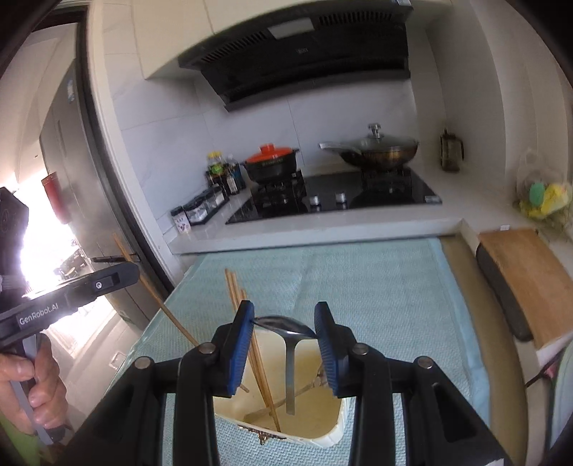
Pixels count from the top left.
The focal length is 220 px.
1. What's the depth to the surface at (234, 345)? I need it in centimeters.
8.2 cm.
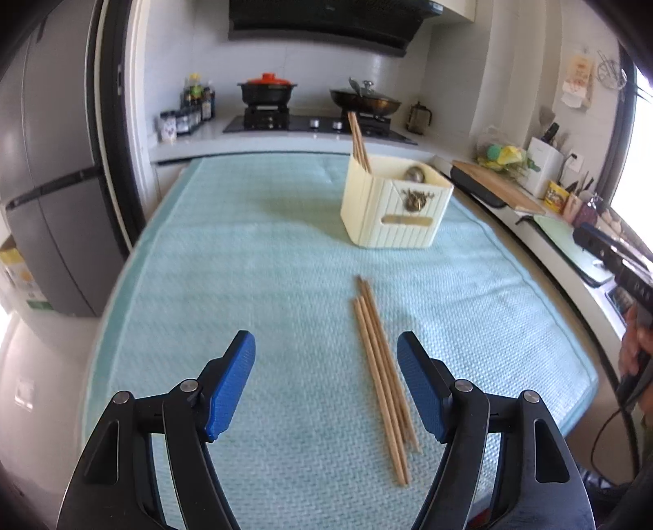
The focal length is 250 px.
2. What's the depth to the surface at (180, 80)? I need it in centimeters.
73.3 cm.
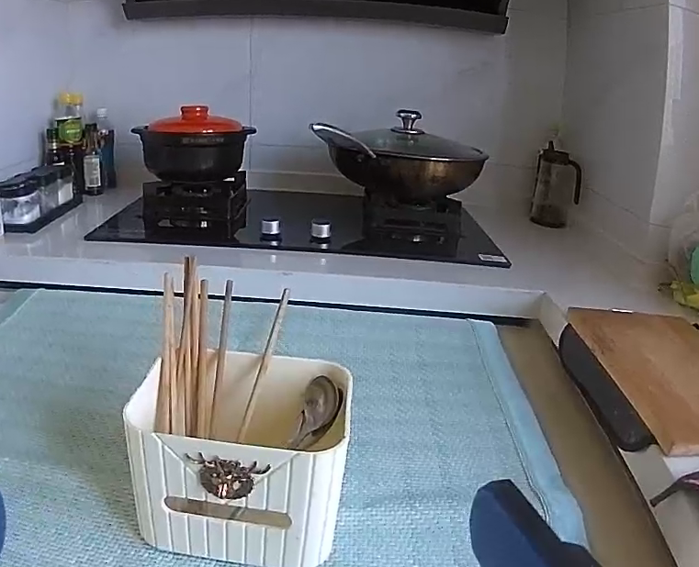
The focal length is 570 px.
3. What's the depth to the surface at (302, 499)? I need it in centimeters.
37.4 cm.
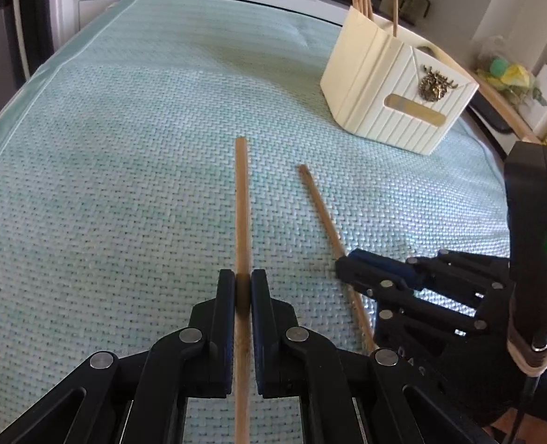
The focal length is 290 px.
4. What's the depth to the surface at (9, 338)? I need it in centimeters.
10.4 cm.
